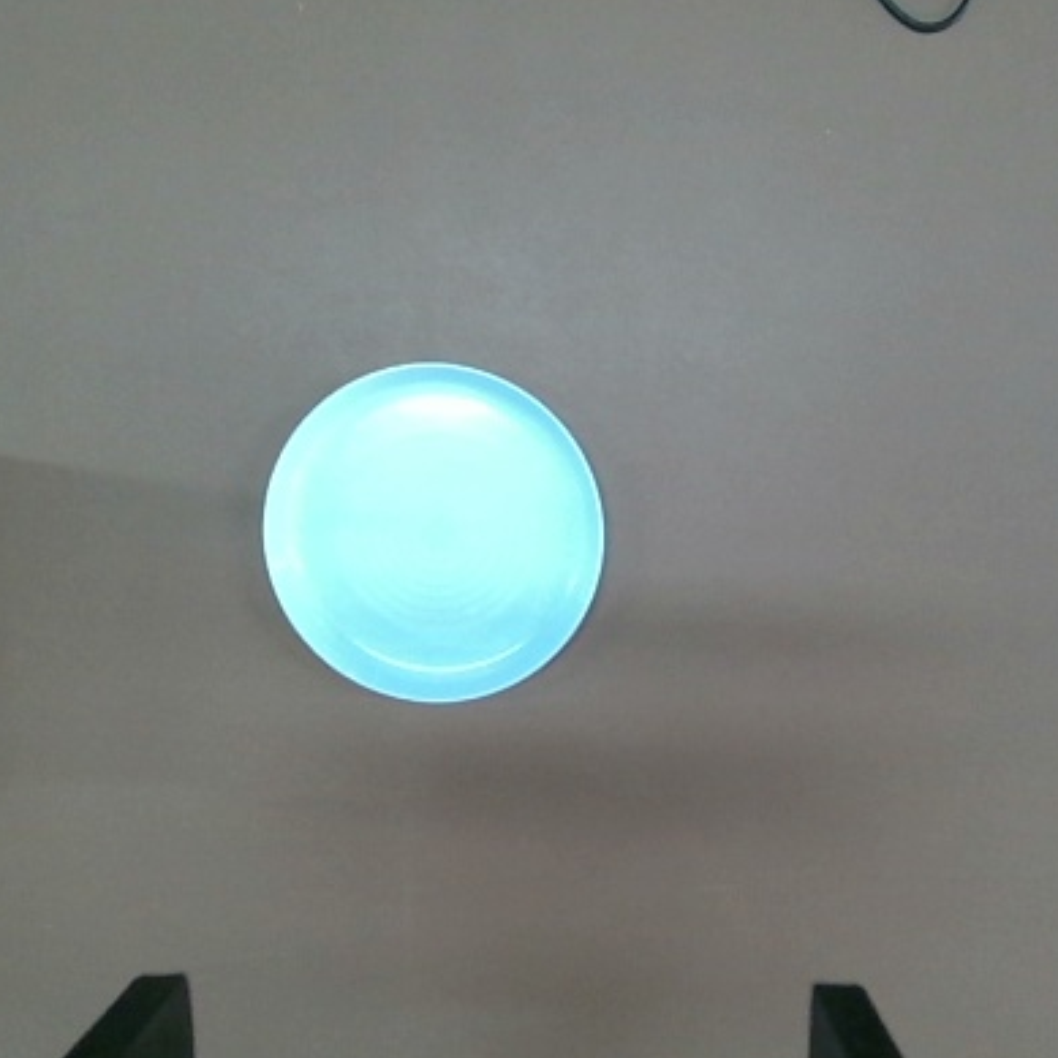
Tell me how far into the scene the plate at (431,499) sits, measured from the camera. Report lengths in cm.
58.7 centimetres

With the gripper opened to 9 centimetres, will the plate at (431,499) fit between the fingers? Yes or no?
no

